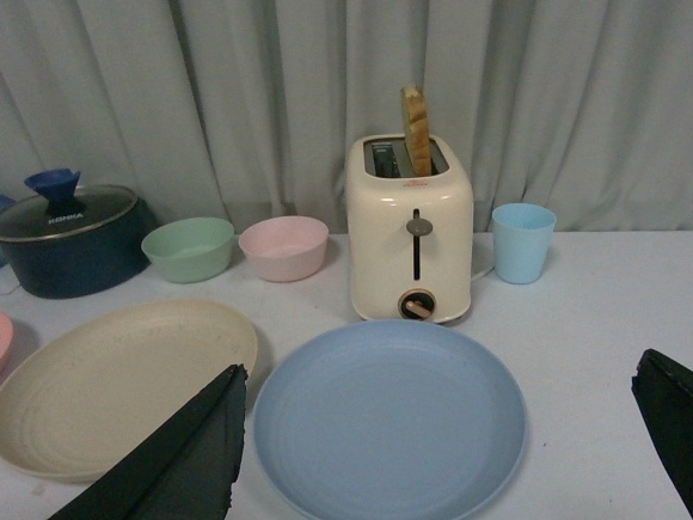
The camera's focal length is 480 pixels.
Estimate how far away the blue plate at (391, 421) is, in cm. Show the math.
Actual size: about 21.8 cm
Edge pixels: (255, 427), (525, 427)
Size in pixels = 525 - 255 = 270 px
Depth = focal length * actual size / size in pixels = 480 * 21.8 / 270 = 38.8 cm
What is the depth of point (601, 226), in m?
0.708
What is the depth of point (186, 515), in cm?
7.5
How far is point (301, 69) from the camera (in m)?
0.576
